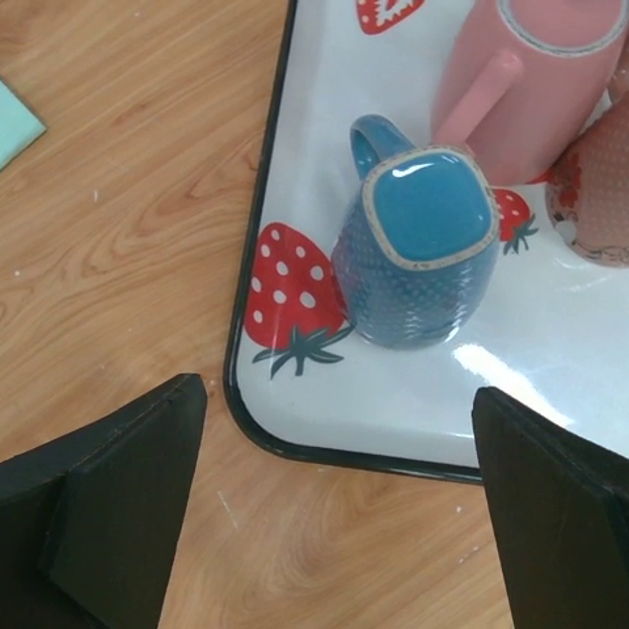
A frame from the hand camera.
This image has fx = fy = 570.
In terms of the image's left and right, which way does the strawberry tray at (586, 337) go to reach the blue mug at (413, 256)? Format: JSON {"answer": "left"}
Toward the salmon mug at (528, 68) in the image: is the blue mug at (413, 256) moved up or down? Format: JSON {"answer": "up"}
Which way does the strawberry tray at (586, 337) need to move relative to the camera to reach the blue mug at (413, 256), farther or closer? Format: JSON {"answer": "closer"}
